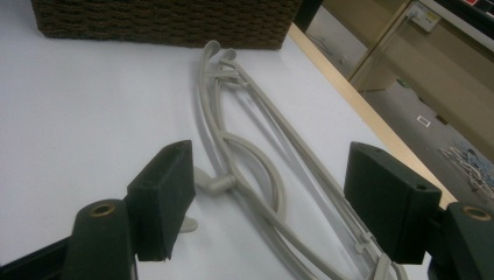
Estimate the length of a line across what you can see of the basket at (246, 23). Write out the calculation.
True span ≈ 37.5 cm
Edge pixels: (37, 24), (290, 24)
Apparent span = 290 - 37 = 253 px
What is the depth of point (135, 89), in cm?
31.1
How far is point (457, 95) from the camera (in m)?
1.31
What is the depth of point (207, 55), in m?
0.38
